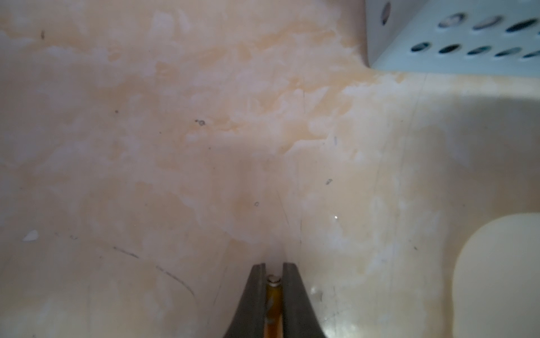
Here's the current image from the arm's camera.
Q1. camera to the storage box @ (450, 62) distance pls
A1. 10.0 cm

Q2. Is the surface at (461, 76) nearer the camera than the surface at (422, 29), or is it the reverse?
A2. the surface at (422, 29)

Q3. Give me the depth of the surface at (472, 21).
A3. 7.5 cm

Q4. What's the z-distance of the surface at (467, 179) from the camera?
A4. 11.0 cm

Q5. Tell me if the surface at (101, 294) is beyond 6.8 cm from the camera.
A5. yes

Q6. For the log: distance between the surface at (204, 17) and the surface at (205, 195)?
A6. 9.8 cm

